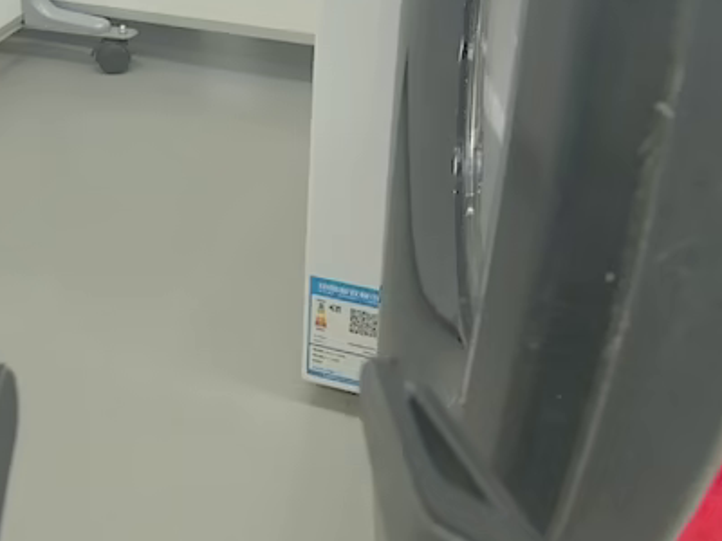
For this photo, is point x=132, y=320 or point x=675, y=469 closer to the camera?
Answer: point x=675, y=469
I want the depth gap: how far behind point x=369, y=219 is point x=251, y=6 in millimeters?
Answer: 636 mm
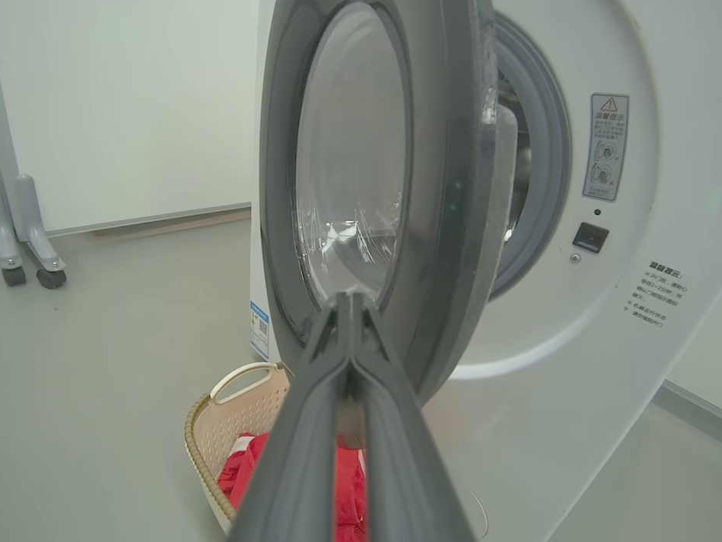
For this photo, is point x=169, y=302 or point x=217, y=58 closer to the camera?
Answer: point x=169, y=302
